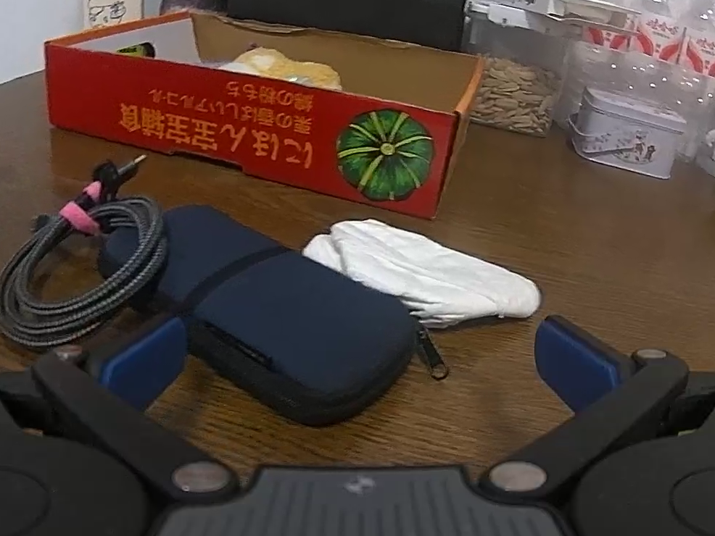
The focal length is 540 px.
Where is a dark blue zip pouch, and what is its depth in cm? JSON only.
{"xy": [288, 308], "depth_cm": 19.5}
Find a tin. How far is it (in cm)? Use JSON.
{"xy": [629, 134], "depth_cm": 47.3}
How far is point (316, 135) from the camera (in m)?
0.331
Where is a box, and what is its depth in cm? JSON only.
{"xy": [252, 123], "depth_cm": 33.9}
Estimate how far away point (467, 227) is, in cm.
33.5
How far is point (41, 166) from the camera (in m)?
0.331
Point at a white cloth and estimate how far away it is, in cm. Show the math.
Pixel: (426, 268)
Edge pixels: (313, 237), (517, 318)
Size in pixels = sqrt((517 - 313)^2 + (318 - 237)^2) = 219 px
True size ≈ 10.9 cm
Depth = focal length * true size / size in pixels = 540 * 10.9 / 219 = 26.9 cm
